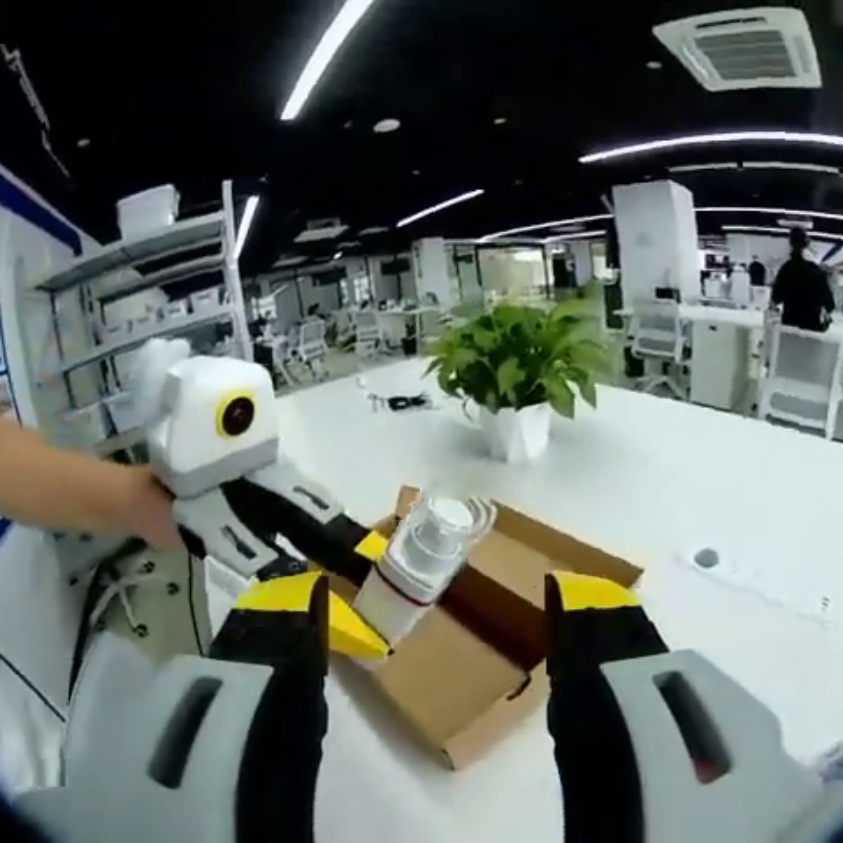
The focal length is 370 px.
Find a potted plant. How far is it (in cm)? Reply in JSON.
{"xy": [517, 360], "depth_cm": 61.9}
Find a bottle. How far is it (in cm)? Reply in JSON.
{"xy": [431, 543], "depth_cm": 11.9}
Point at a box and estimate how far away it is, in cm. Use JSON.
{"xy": [462, 677], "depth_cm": 32.2}
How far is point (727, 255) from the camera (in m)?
4.064
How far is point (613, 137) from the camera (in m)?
2.713
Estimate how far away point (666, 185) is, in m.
3.712
